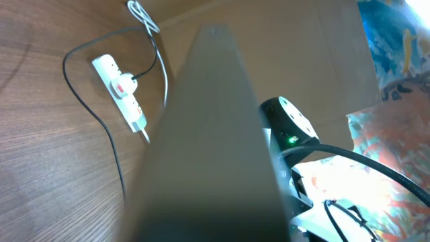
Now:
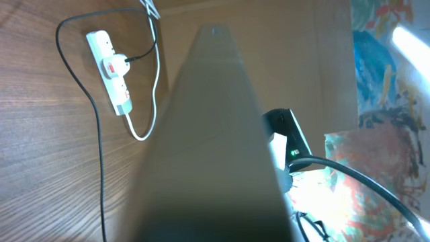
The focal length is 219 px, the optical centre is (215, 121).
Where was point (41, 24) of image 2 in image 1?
[49, 60]
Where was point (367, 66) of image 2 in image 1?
[382, 36]
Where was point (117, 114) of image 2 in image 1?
[134, 131]
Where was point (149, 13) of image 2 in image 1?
[148, 28]
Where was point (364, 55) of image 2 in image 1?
[376, 24]
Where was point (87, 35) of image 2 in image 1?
[93, 62]
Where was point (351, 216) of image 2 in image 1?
[394, 196]
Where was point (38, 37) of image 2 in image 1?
[48, 72]
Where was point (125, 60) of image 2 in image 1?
[132, 78]
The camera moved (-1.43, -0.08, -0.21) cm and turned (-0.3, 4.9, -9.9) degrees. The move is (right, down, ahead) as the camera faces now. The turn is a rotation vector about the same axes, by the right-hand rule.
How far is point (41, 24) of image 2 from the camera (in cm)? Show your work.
Match in image 1: (49, 60)
Lens distortion: small
Without the rotation = (49, 60) rotated by (0.3, -4.9, 9.9) degrees = (32, 23)
Shift in x = 32 - 41 = -9 px, too small to triangulate
Depth ≈ 37.3 cm
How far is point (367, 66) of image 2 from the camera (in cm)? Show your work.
Match in image 1: (382, 36)
Lens distortion: small
Without the rotation = (382, 36) rotated by (0.3, -4.9, 9.9) degrees = (366, 67)
Shift in x = 366 - 367 = -1 px, too small to triangulate
Depth ≈ 218.4 cm
